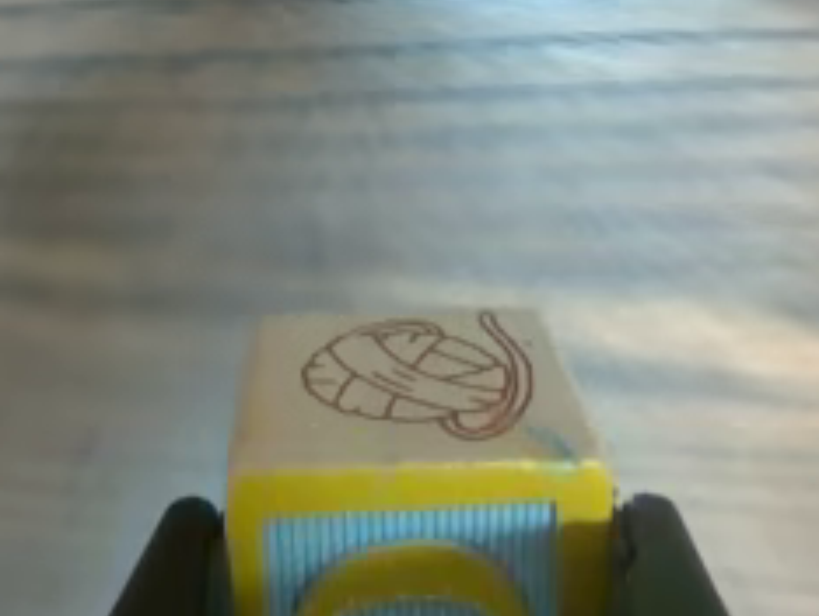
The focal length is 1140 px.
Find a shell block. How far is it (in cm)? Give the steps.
Position in the image: (421, 481)
Endpoints: (232, 553), (607, 545)
Size in the image = √((607 − 232)² + (553 − 545)²) = 375 px
Actual size ≈ 2.6 cm
Depth = focal length × actual size ÷ size in the image = 1140 × 2.6 ÷ 375 = 7.9 cm
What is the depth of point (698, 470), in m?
0.19
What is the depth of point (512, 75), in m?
0.18
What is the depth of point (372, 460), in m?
0.08
